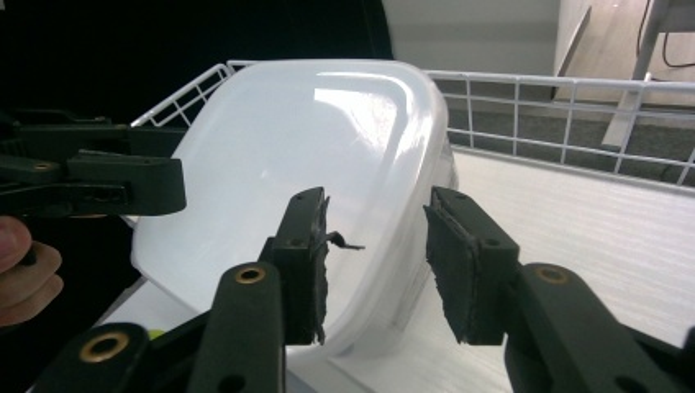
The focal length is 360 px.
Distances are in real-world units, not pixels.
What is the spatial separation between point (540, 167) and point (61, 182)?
0.226m

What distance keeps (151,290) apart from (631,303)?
1.777ft

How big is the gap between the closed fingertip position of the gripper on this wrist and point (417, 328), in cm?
6.9

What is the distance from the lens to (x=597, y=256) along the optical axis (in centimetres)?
15.6

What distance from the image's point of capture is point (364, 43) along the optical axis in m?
1.273

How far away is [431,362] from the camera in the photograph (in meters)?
0.143

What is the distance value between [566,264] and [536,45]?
5.323 ft

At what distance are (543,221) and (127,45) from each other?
108.8 centimetres

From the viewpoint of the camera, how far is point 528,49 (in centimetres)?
149.9

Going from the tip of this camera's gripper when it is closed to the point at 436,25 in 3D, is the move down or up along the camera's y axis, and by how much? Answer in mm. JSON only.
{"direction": "up", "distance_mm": 793}

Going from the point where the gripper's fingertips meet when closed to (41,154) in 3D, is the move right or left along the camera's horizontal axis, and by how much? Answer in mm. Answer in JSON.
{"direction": "left", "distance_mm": 162}

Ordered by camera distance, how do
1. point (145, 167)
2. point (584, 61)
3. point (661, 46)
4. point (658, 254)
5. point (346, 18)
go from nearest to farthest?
point (145, 167) < point (658, 254) < point (346, 18) < point (661, 46) < point (584, 61)

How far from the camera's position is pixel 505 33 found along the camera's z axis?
1.503 meters

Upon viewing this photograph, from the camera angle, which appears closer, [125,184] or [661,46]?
[125,184]

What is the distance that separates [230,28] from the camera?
1.118m

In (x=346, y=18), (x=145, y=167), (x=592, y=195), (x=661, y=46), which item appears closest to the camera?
(x=145, y=167)

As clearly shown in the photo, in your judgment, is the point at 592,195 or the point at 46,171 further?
the point at 592,195

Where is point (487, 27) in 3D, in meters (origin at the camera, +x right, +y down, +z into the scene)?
(0.606, -0.729, 1.525)

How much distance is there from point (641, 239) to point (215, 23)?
119.8 cm

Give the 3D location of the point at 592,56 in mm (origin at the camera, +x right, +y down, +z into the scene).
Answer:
(1119, -637, 1611)

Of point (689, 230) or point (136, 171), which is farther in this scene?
point (689, 230)

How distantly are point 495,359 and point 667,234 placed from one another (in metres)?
0.096

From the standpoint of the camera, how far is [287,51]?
50.40 inches

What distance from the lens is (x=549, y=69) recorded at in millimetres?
1507

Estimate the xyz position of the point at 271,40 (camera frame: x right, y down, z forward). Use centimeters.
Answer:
(-26.1, -53.9, 122.6)

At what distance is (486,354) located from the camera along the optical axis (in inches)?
5.52

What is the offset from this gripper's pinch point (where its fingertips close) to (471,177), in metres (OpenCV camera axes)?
(0.064, -0.017, 0.095)
